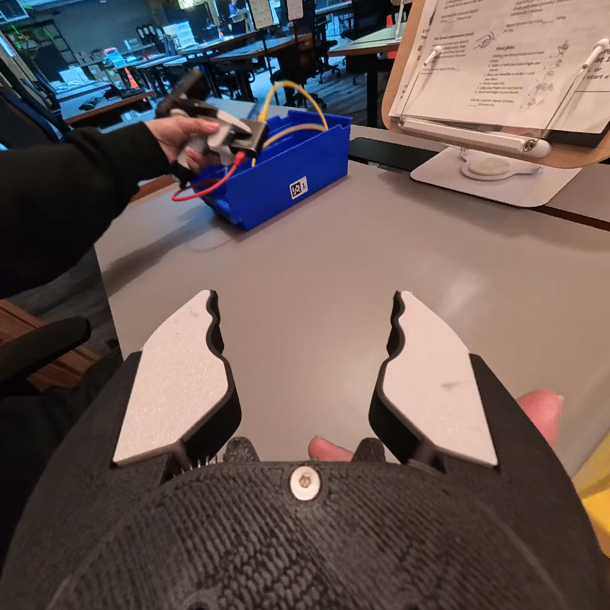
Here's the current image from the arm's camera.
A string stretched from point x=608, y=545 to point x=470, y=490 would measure 18.6 cm.
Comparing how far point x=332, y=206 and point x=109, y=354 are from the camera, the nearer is point x=109, y=354.
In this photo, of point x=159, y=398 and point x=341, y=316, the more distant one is point x=341, y=316.
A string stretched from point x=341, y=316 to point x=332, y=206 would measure 26.2 cm.
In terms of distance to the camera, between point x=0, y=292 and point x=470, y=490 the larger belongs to point x=0, y=292.
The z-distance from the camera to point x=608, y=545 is 14.1 cm.
